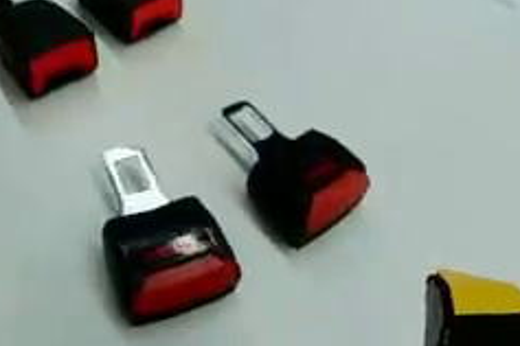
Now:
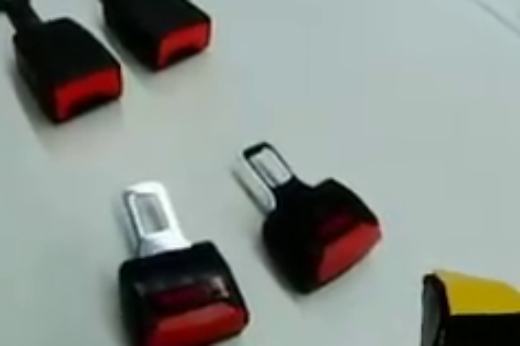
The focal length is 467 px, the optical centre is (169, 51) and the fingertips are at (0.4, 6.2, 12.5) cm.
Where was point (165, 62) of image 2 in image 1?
[138, 34]
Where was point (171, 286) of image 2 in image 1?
[156, 243]
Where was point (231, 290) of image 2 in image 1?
[220, 244]
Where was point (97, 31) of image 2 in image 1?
[70, 8]
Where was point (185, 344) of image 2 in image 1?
[175, 305]
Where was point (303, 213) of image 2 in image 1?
[288, 164]
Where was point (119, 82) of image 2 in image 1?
[93, 54]
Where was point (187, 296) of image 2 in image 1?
[174, 252]
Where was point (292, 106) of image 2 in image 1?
[270, 67]
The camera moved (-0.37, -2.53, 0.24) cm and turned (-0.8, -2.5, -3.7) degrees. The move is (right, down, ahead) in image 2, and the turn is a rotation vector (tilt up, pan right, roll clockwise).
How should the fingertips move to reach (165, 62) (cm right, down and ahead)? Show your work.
Same point in image 1: (138, 34)
Lens distortion: small
Corrected for the turn = (138, 34) rotated by (0.8, 2.5, 3.7) degrees = (160, 26)
Parallax in y = 26 − 62 = -36 px
Pixels from centre = 26 − 51 = -25 px
Depth = (focal length × move down − pixels from centre × move ahead) / parallax = (467 × (-2.53) − (-25) × 0.24) / (-36) = (-1181.51 − (-6)) / (-36) = -1175.51 / (-36) = 32.7 cm
Right of the camera = (x − centre x) × depth / focal length = (165 − 169) × 32.7 / 467 = -0.3 cm
Down from the camera = (y − centre y) × depth / focal length = (62 − 51) × 32.7 / 467 = 0.8 cm
From the fingertips = (right, down, depth) − fingertips = (-0.3, 0.8, 32.7) − (0.4, 6.2, 12.5) = (-0.7, -5.4, 20.2) cm
Between the fingers? no
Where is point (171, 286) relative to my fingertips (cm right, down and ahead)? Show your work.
Same point in image 1: (156, 243)
Lens distortion: too large to triangulate
Depth ≈ 18.6 cm
Right of the camera ≈ 0.1 cm
Down from the camera ≈ 10.4 cm
From the fingertips = (right, down, depth) − fingertips = (0.1, 10.4, 18.6) − (0.4, 6.2, 12.5) = (-0.3, 4.2, 6.1) cm
Between the fingers? no
